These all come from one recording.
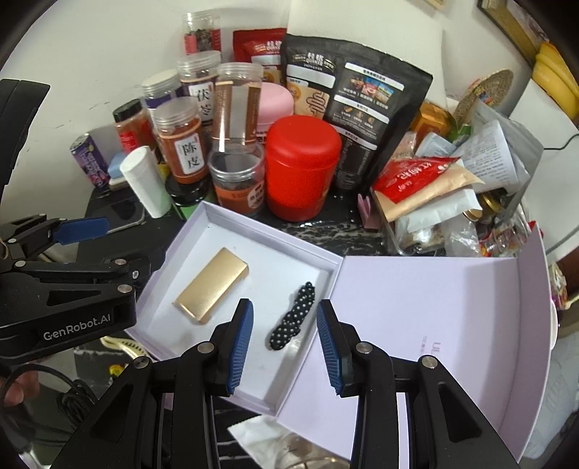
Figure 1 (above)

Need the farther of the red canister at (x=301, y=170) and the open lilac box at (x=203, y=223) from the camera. The open lilac box.
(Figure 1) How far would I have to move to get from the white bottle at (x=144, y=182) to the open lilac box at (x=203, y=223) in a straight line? 11.9 cm.
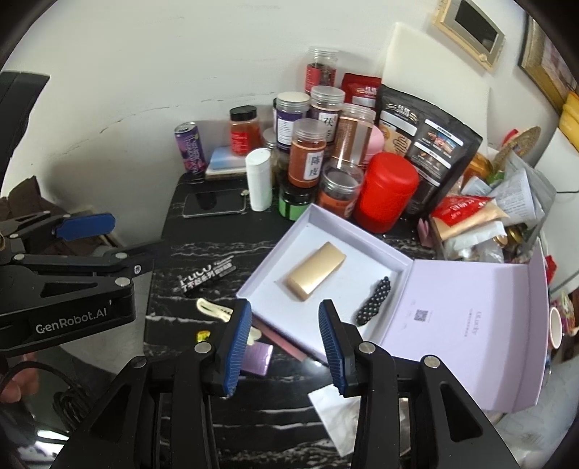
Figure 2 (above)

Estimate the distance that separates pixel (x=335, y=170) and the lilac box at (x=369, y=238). 13.8 cm.
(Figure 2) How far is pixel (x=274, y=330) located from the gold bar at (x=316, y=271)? 11.7 cm.
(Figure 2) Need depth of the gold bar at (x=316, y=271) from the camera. 35.8 cm.
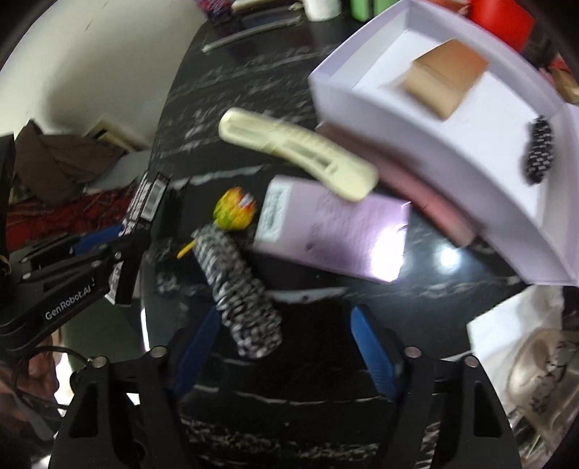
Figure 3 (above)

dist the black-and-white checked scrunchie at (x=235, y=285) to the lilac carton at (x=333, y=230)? 6.8 cm.
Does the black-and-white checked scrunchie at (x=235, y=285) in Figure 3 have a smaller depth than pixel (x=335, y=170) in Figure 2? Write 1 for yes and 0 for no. 1
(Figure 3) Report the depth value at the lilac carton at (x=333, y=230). 12.9 cm.
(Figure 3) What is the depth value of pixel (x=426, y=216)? 13.0 cm.
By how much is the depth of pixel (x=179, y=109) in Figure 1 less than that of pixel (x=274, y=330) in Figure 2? 12.4 cm.
